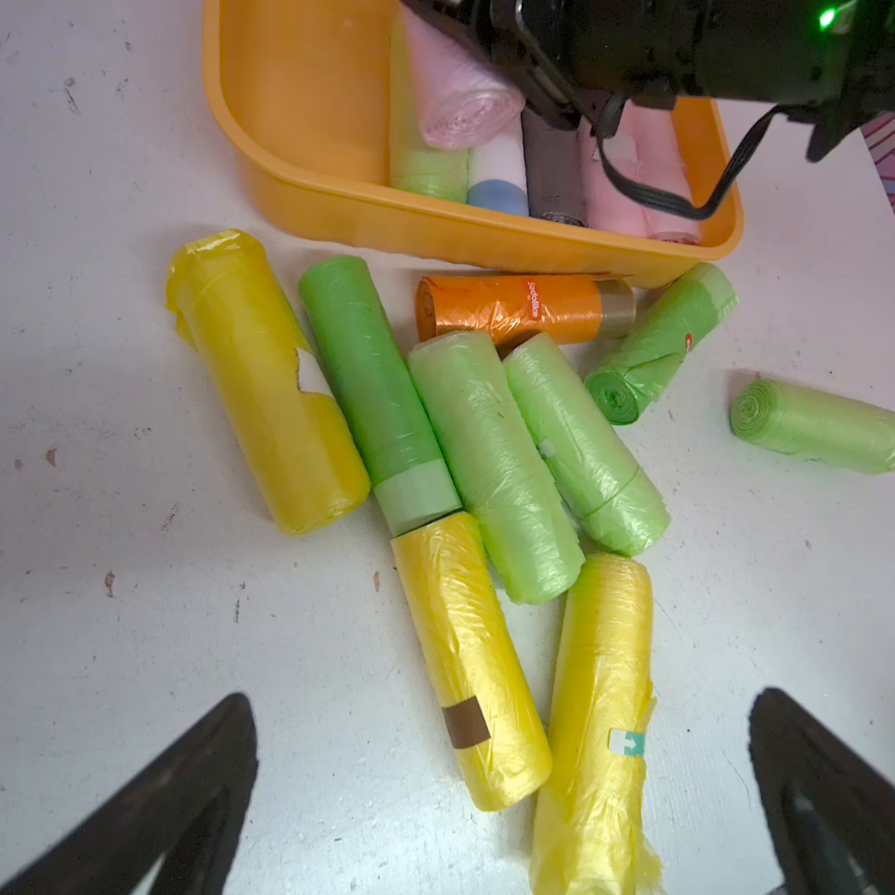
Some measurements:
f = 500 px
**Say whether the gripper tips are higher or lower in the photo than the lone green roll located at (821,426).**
Lower

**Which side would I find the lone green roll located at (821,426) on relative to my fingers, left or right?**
Right

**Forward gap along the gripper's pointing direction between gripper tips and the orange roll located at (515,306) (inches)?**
Approximately 9.8 in

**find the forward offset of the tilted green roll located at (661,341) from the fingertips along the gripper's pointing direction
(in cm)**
Approximately 27.3 cm

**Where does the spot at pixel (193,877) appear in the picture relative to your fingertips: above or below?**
Below

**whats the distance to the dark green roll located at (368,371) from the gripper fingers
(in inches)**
Approximately 8.0 in

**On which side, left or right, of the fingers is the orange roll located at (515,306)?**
Right

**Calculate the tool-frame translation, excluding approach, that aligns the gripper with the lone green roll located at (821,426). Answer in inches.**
9.8 in to the right / 3.0 in down

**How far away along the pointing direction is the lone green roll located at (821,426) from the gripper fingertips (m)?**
Approximately 0.283 m

